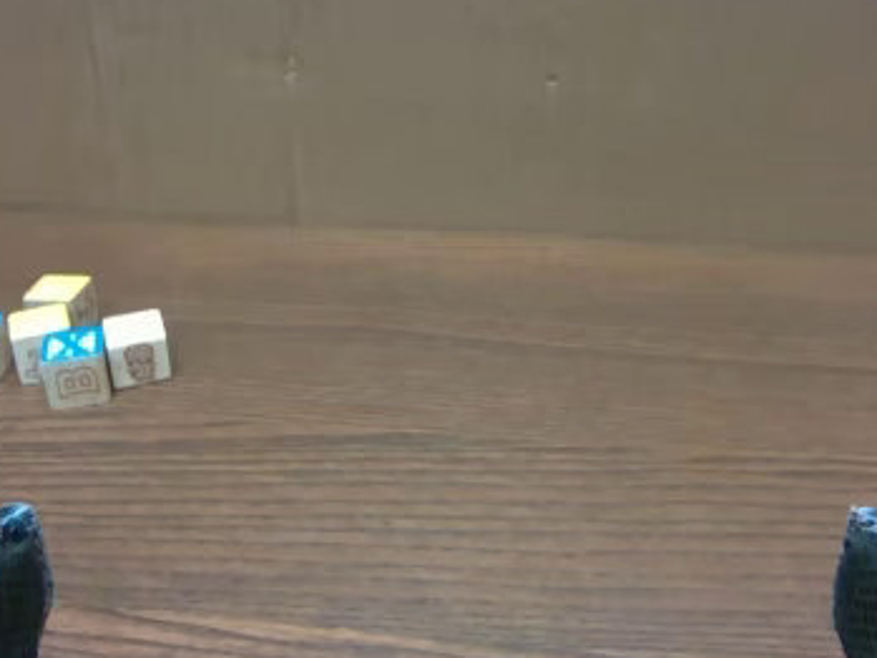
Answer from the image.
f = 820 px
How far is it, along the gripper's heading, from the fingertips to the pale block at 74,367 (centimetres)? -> 28.0 cm
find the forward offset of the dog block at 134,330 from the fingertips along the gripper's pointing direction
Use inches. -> 12.2 in
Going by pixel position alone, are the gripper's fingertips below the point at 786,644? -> No
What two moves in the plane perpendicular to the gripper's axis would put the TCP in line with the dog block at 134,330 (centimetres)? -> Left: 16.6 cm, down: 15.0 cm
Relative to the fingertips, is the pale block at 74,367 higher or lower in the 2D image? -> Higher
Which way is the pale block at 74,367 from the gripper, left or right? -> Left
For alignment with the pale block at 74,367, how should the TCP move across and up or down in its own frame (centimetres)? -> Left: 18.8 cm, down: 15.5 cm
